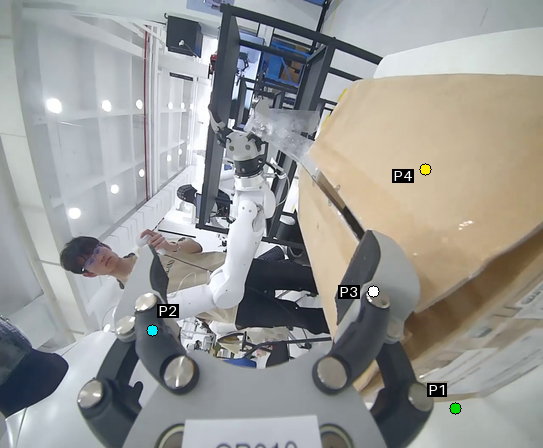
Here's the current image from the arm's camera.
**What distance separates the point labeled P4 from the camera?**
About 13.6 cm

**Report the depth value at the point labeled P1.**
About 22.0 cm

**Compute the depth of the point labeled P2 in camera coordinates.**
About 7.0 cm

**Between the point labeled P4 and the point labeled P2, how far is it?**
About 17.8 cm

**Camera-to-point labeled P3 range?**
About 7.4 cm

